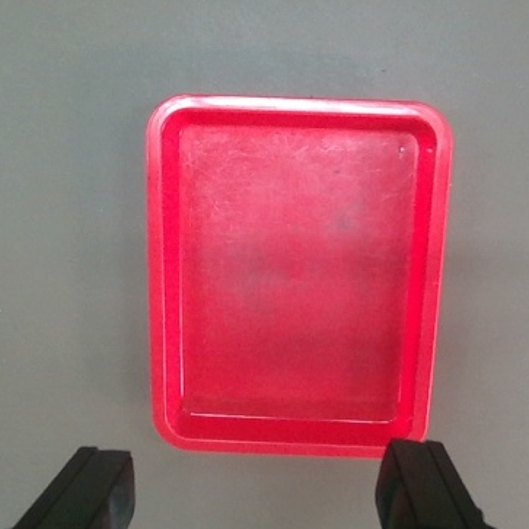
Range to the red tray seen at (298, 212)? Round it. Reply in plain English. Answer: Along the camera's viewing axis, the red tray seen at (298, 212) is 53 cm out.
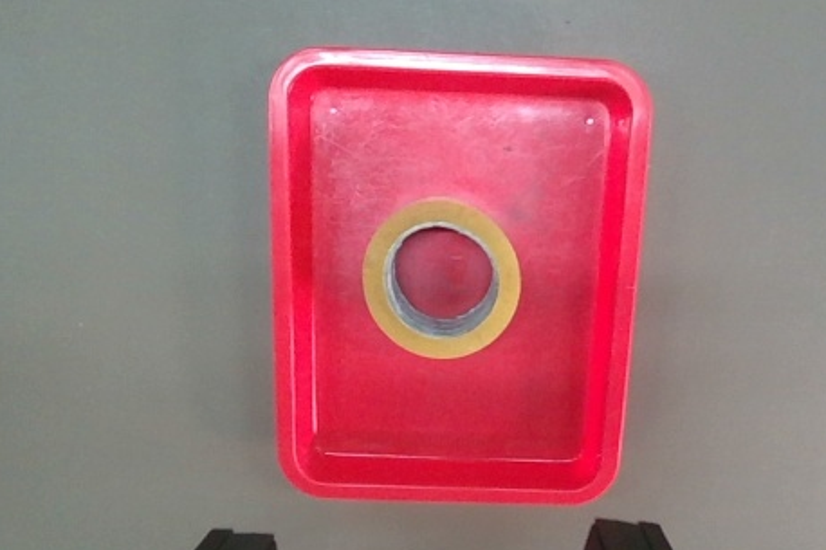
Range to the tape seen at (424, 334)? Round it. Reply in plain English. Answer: Along the camera's viewing axis, the tape seen at (424, 334) is 50 cm out.
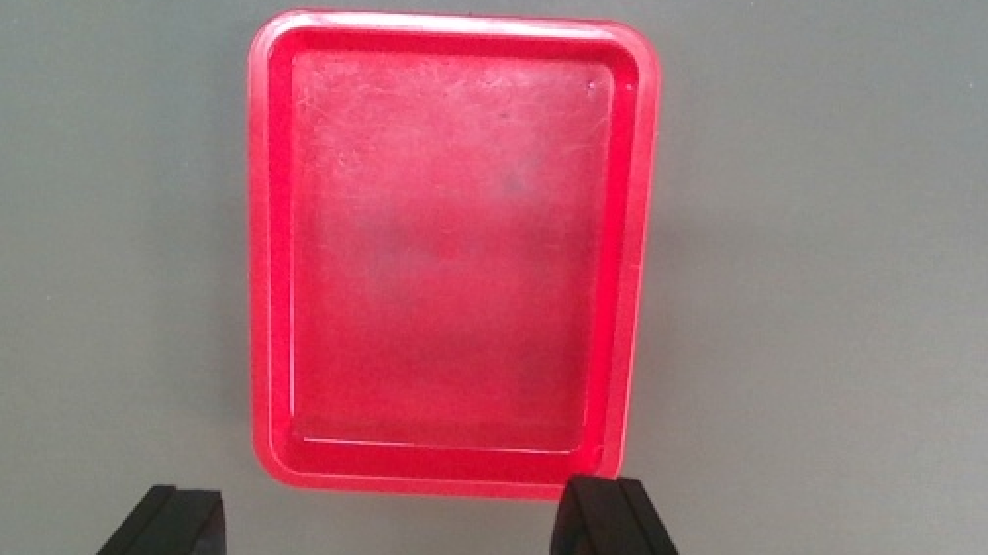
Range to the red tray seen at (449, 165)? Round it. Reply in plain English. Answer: Along the camera's viewing axis, the red tray seen at (449, 165) is 52 cm out.
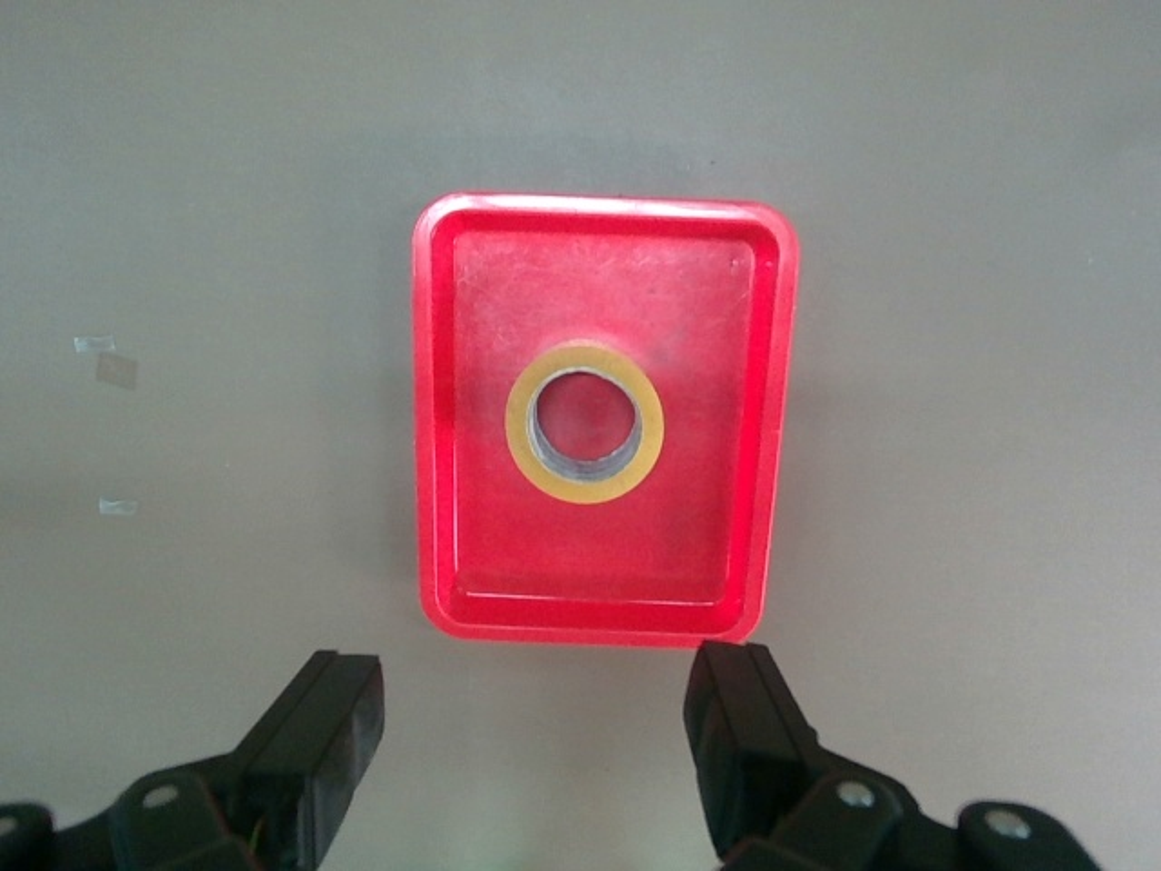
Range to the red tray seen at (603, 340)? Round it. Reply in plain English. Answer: Along the camera's viewing axis, the red tray seen at (603, 340) is 52 cm out.
